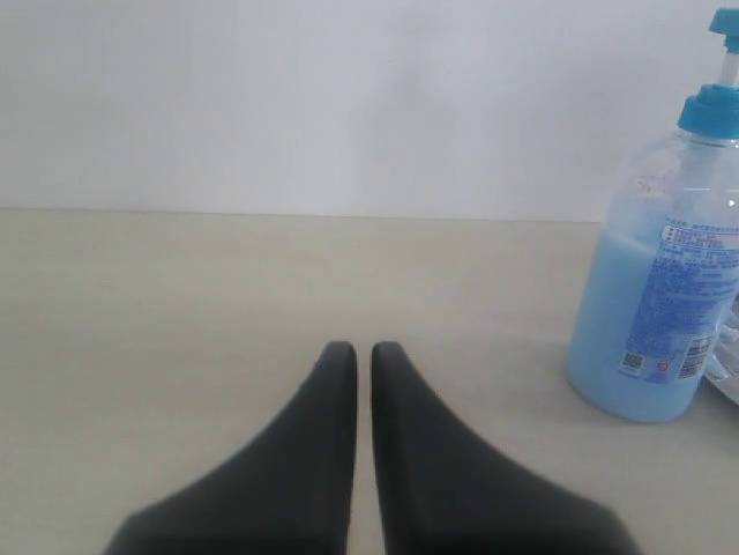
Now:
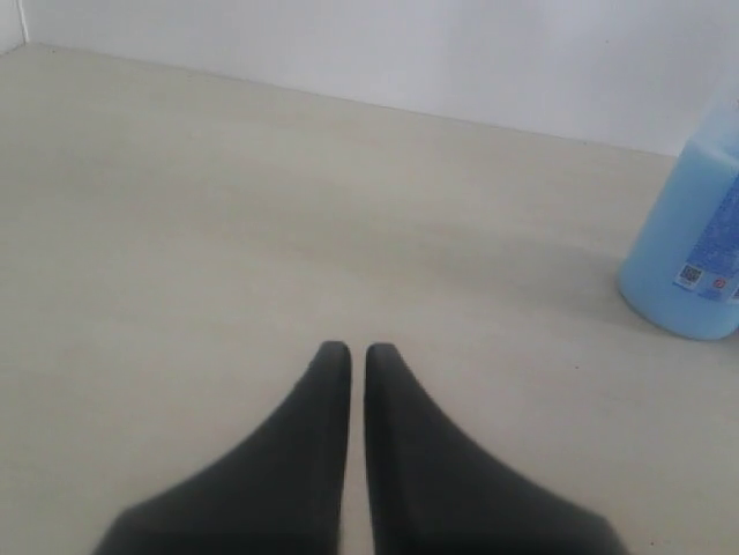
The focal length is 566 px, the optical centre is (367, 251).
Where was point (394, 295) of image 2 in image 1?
hidden
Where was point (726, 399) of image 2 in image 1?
[693, 488]
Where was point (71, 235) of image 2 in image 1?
out of view
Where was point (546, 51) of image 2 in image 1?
[461, 144]
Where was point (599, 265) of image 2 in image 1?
[546, 355]
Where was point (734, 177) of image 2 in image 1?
[651, 264]
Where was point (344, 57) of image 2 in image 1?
[268, 173]
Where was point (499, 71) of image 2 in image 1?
[420, 167]
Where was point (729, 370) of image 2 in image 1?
[690, 453]
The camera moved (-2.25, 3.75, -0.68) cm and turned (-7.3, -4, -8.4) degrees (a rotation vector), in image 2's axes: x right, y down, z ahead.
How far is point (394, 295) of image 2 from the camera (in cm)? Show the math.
In image 1: hidden, so can't triangulate
Depth by eye: about 40.5 cm
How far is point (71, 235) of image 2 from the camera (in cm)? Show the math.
In image 1: out of view, so can't triangulate
Depth by eye: about 41.5 cm
